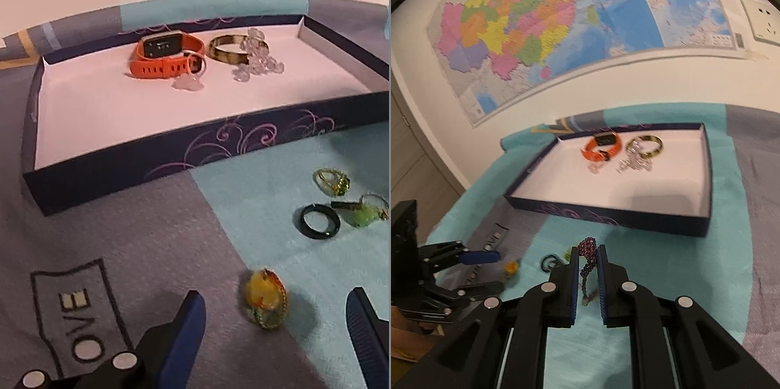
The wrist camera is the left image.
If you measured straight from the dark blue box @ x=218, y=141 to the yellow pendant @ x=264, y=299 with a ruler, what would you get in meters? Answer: 0.097 m.
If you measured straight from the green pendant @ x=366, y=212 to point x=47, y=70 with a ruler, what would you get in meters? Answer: 0.299 m.
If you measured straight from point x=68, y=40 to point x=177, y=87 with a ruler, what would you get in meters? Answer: 0.175 m.
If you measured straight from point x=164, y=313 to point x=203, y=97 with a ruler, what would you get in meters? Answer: 0.172 m.
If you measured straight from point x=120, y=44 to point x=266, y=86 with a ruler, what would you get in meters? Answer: 0.152 m.
